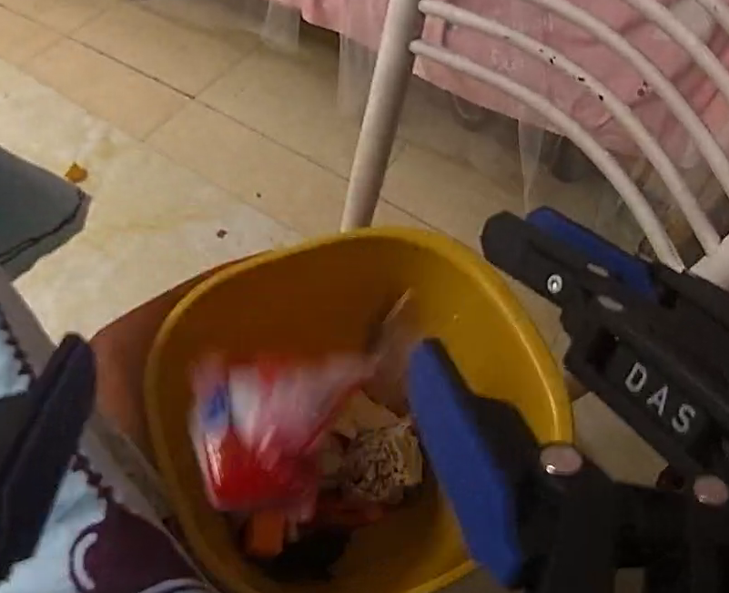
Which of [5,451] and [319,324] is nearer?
[5,451]

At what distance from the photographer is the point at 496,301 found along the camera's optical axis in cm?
34.1

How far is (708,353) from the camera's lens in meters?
0.121

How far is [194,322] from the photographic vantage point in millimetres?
315

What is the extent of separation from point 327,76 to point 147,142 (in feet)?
1.659

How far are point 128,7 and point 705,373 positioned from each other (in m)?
1.747

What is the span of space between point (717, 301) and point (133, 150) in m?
1.216

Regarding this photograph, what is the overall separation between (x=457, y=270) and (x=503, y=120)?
100.6cm

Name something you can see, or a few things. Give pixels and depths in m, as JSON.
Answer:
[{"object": "yellow bin", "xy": [335, 254], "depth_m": 0.352}, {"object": "white slatted chair", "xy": [562, 4], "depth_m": 0.330}]

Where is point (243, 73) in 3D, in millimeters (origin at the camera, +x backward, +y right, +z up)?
(-1334, -300, 570)

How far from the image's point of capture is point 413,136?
4.255ft

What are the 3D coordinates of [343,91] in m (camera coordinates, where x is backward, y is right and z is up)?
(-1.240, -0.039, 0.471)

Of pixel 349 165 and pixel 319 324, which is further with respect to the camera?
pixel 349 165

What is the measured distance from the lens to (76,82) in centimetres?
122.7

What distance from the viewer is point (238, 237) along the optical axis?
109.7 centimetres

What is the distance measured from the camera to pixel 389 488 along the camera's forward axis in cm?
44.7

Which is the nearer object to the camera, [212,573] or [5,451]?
[5,451]

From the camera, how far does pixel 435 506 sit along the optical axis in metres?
0.444
